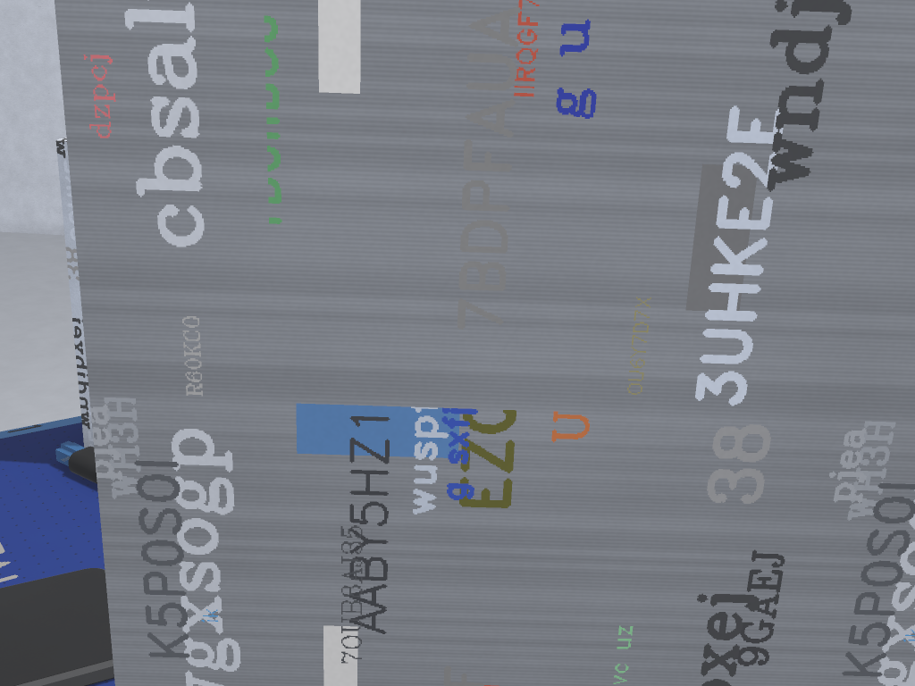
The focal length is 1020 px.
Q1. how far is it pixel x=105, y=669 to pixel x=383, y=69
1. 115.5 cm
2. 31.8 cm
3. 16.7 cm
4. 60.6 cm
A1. 2.

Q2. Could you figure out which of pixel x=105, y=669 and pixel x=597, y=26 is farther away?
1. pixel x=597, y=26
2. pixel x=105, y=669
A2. 2.

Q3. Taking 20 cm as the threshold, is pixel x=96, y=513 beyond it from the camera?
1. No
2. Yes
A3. 2.

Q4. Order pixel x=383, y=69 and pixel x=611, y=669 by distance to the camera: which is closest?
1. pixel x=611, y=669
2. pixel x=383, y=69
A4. 2.

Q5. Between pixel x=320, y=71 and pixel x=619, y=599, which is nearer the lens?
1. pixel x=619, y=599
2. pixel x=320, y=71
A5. 2.

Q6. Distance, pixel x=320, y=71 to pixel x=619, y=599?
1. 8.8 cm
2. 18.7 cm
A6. 1.

